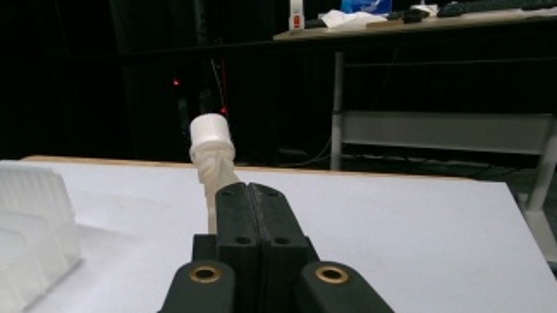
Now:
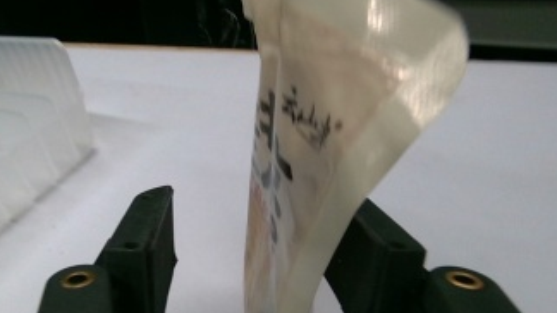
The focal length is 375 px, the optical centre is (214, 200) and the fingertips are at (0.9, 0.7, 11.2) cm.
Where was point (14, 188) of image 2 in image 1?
[6, 299]
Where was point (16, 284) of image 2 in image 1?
out of view
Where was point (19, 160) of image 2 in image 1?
[14, 274]
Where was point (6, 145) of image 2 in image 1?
[3, 261]
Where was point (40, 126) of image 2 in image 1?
[35, 243]
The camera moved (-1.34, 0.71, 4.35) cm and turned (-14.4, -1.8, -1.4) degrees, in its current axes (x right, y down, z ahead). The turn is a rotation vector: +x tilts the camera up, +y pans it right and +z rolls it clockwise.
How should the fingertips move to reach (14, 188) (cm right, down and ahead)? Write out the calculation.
Same point in image 1: (6, 299)
Lens distortion: small, but the point shifts too little to triangulate reliably
Depth ≈ 26.8 cm
Right of the camera = (x − centre x) × depth / focal length = (14 − 214) × 26.8 / 375 = -14.3 cm
Down from the camera = (y − centre y) × depth / focal length = (188 − 200) × 26.8 / 375 = -0.9 cm
From the fingertips = (right, down, depth) − fingertips = (-14.3, -0.9, 26.8) − (0.9, 0.7, 11.2) = (-15.2, -1.6, 15.6) cm
Between the fingers? no
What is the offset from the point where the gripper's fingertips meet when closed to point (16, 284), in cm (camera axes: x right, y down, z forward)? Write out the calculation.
Same point in image 1: out of view, so can't triangulate
Depth ≈ 23.3 cm
Right of the camera = (x − centre x) × depth / focal length = (16 − 214) × 23.3 / 375 = -12.3 cm
Down from the camera = (y − centre y) × depth / focal length = (284 − 200) × 23.3 / 375 = 5.2 cm
From the fingertips = (right, down, depth) − fingertips = (-12.3, 5.2, 23.3) − (0.9, 0.7, 11.2) = (-13.2, 4.5, 12.1) cm
Between the fingers? no
